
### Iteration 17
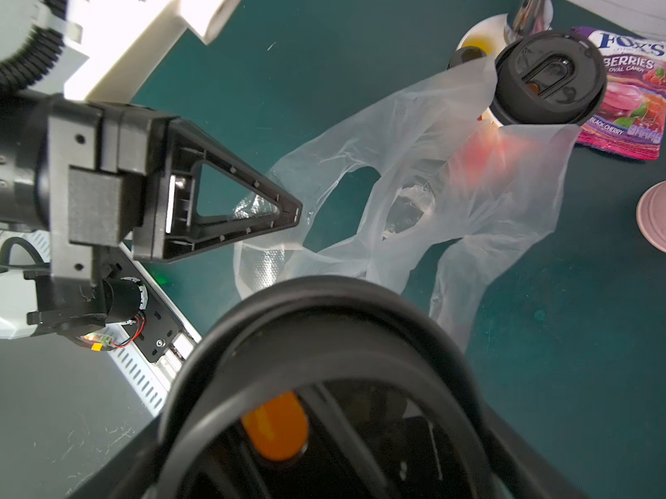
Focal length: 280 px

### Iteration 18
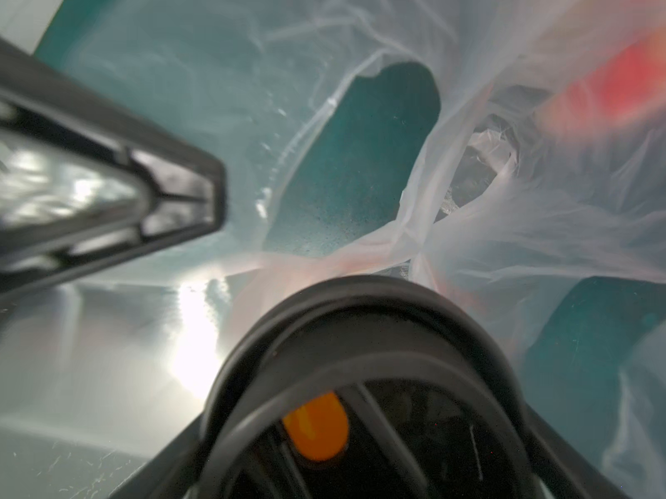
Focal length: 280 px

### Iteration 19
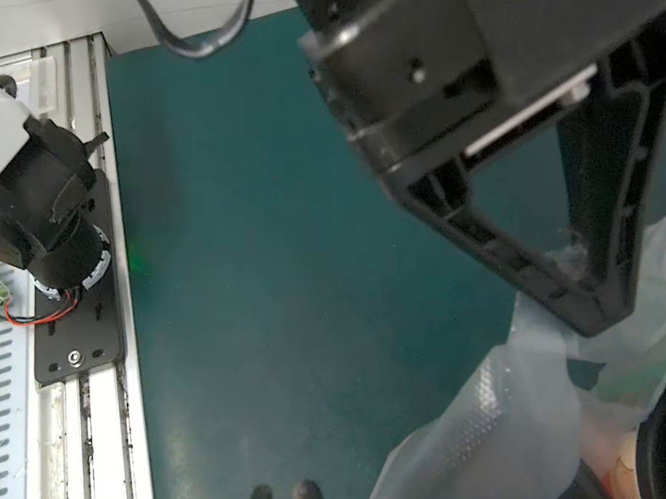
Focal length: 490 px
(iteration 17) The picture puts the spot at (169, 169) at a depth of 124 mm.
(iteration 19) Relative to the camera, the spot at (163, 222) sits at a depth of 463 mm.
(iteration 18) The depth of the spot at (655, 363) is 239 mm.
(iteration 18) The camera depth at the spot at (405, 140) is 294 mm.
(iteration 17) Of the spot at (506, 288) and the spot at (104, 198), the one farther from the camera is the spot at (506, 288).
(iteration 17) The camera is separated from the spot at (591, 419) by 352 mm.
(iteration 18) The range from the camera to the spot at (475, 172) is 277 mm.
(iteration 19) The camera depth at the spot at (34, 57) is 575 mm.
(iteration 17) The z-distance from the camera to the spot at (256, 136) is 471 mm.
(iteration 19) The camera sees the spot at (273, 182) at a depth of 492 mm.
